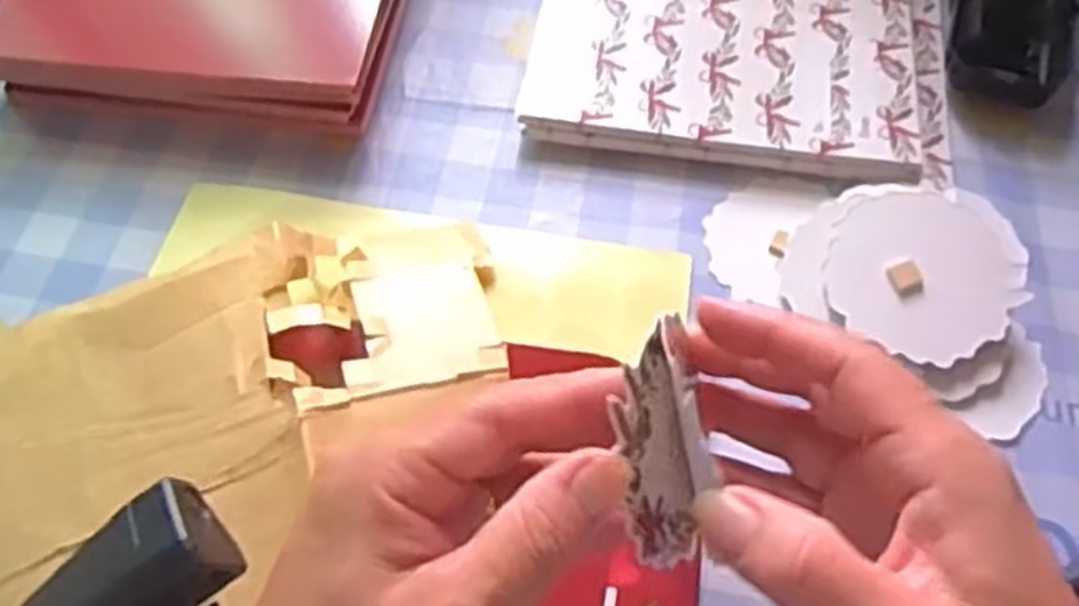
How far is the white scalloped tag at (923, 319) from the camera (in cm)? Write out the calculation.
Opposite edges: (822, 278), (1025, 278)
Actual span ~ 7.9 cm
Span in pixels = 1025 - 822 = 203 px
Focal length ~ 980 px
Distance = focal length * actual span / span in pixels = 980 * 7.9 / 203 = 38.1 cm
